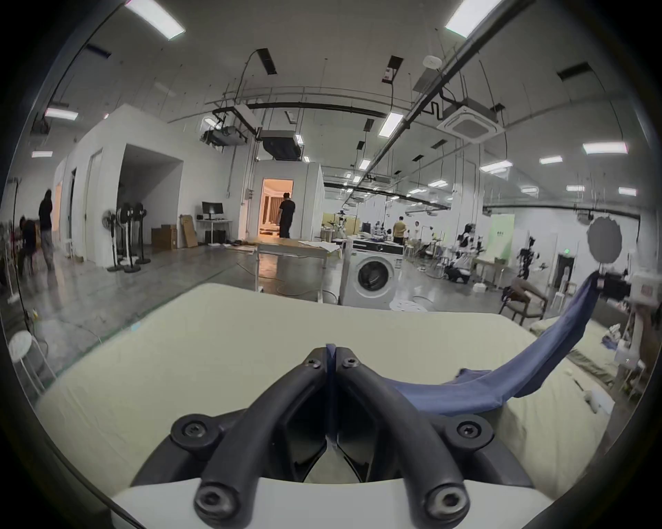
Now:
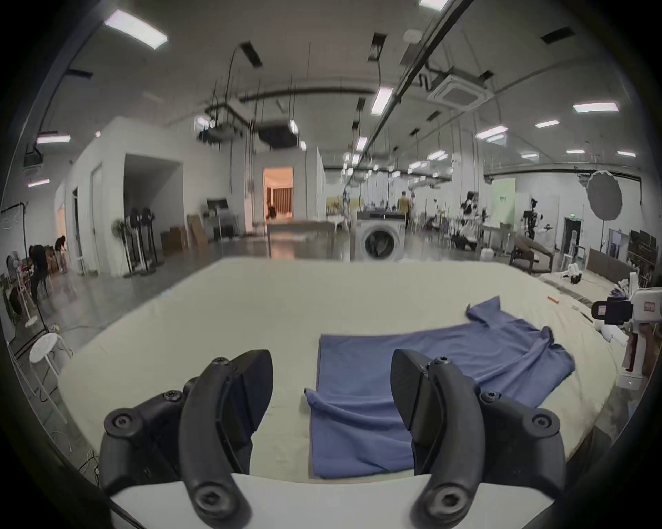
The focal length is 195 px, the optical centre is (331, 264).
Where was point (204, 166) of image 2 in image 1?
[204, 167]
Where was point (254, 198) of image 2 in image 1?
[250, 206]
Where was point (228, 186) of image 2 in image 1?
[226, 190]
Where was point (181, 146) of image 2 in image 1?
[184, 144]
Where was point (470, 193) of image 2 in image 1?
[468, 226]
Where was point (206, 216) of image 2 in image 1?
[199, 218]
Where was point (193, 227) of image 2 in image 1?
[185, 228]
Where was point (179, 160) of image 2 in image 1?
[180, 158]
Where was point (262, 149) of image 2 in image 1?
[265, 157]
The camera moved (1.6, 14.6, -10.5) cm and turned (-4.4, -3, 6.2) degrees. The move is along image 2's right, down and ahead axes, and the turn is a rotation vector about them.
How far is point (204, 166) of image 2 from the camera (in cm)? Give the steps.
Same point in image 1: (204, 167)
Lens distortion: too large to triangulate
Depth by eye ≈ 464.3 cm
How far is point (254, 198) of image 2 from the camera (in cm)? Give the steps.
Same point in image 1: (250, 206)
Lens distortion: too large to triangulate
Depth by eye ≈ 657.6 cm
